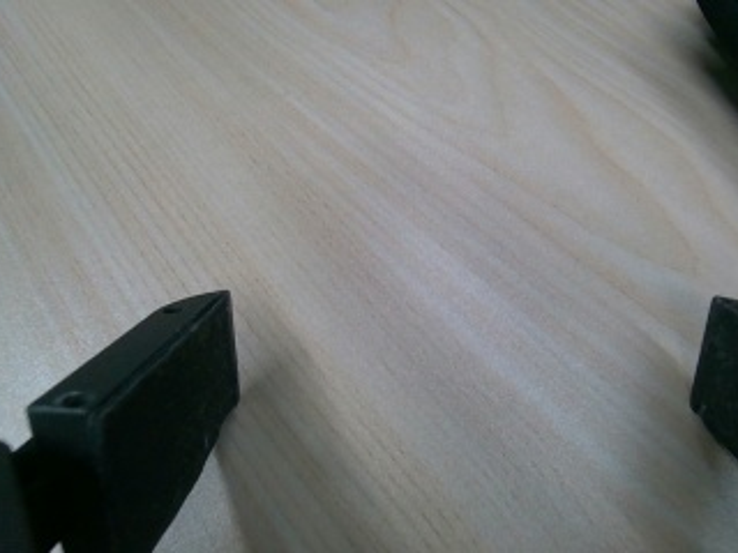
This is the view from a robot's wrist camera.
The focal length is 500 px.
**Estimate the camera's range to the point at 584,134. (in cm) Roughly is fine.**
That's 13 cm.

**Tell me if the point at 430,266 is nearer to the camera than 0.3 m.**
yep

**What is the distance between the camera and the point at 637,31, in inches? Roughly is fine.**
Depth: 6 in.

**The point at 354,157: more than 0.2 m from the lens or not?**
nope

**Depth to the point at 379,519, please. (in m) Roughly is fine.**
I'd say 0.09 m.

